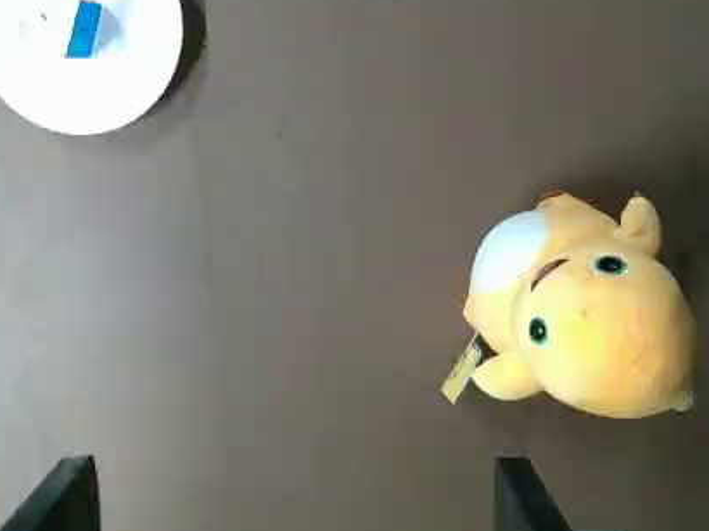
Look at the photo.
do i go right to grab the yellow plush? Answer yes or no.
Yes
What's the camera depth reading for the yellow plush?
The yellow plush sits about 39.9 centimeters away.
